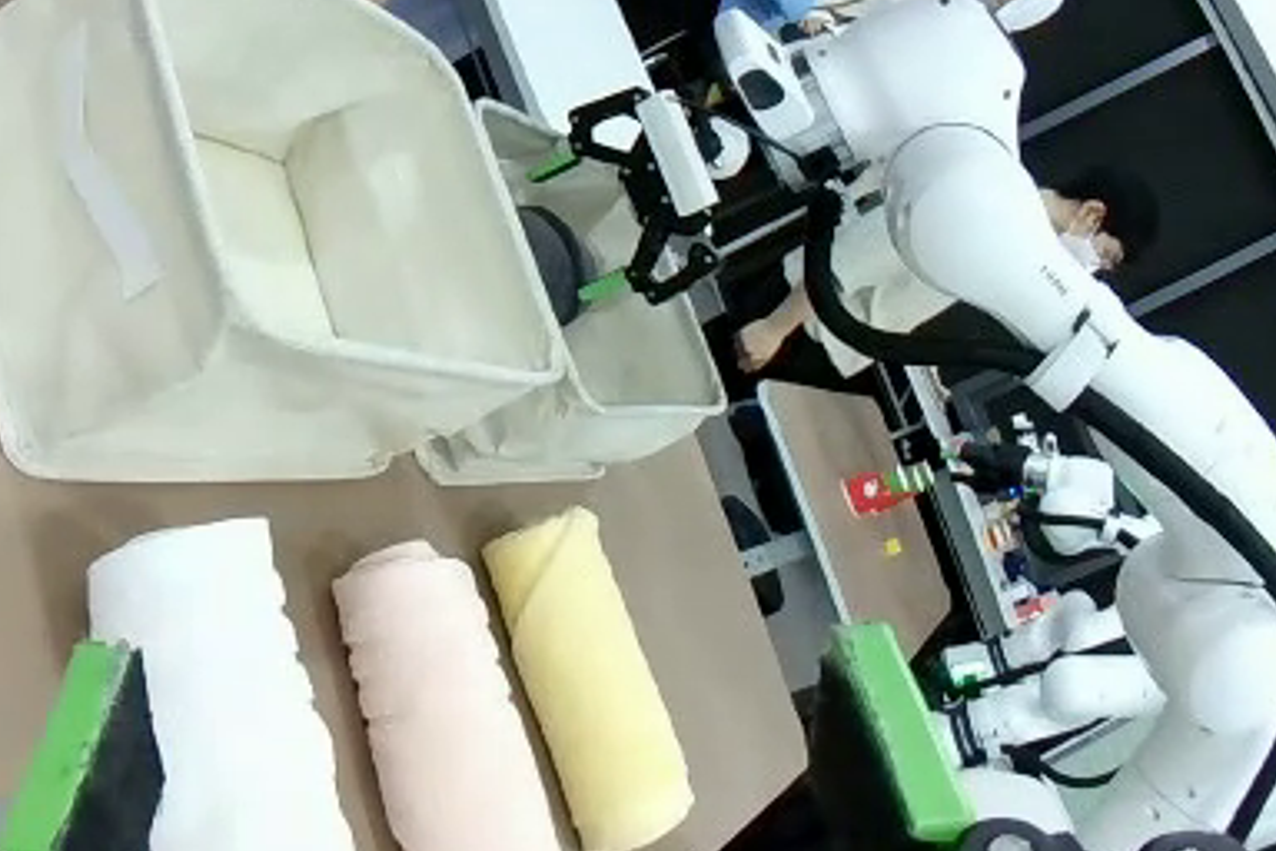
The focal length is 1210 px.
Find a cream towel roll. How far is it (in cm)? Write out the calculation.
Pixel: (460, 779)
Edges: (378, 781), (527, 731)
Apparent size = sqrt((527 - 378)**2 + (781 - 731)**2) = 157 px
Real size ~ 7.6 cm
Depth = focal length * real size / apparent size = 1210 * 7.6 / 157 = 58.6 cm
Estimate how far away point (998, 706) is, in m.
1.887
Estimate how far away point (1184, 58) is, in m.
3.380
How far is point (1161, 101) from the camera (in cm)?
343.1
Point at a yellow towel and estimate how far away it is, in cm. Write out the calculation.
Pixel: (593, 696)
Edges: (532, 527), (648, 842)
Apparent size = sqrt((648 - 532)**2 + (842 - 527)**2) = 336 px
Real size ~ 20.7 cm
Depth = focal length * real size / apparent size = 1210 * 20.7 / 336 = 74.5 cm
